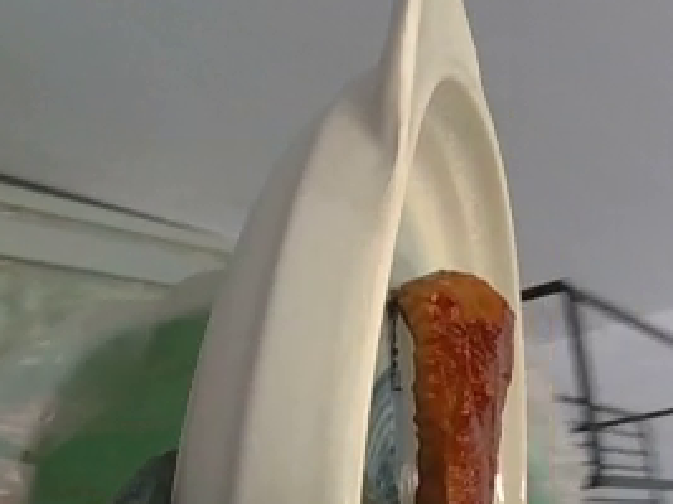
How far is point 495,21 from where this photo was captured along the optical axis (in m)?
0.421

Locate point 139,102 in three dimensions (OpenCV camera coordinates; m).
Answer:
(-0.088, -0.066, 0.447)

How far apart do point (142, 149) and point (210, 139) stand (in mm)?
34

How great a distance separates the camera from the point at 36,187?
0.523m

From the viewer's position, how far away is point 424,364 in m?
0.184

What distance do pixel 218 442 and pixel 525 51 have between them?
0.369 metres

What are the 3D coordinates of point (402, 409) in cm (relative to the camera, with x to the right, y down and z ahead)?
(1.2, 3.0, 18.4)

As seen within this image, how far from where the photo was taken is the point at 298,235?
4.71 inches

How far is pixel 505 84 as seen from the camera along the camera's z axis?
480mm

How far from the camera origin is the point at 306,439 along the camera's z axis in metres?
0.106

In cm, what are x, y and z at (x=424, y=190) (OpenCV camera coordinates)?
(1.9, -1.3, 21.9)

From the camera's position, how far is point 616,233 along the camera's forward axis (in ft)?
2.318

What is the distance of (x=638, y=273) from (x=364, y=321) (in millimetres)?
732

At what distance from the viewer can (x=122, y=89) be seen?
434 millimetres

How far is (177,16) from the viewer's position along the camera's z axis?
15.00 inches

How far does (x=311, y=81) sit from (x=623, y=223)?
320 millimetres
